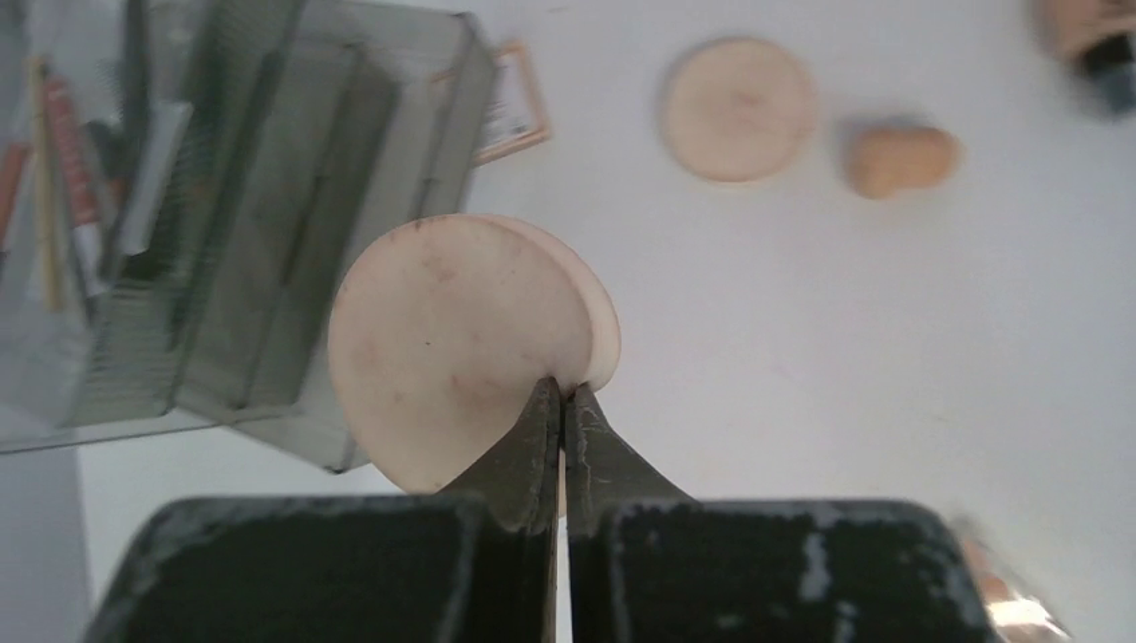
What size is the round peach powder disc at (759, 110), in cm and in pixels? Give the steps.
Real size: about 8.9 cm
Endpoints: (663, 110), (815, 110)
Size in pixels = 815 - 663 = 152 px
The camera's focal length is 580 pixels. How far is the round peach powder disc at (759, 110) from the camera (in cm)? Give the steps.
Depth = focal length * real size / size in pixels = 580 * 8.9 / 152 = 34.0 cm
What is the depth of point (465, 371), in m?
0.143
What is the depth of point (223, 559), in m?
0.032
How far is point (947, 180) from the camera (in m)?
0.328
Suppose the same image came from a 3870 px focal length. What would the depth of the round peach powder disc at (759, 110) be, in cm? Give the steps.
Depth = focal length * real size / size in pixels = 3870 * 8.9 / 152 = 226.6 cm
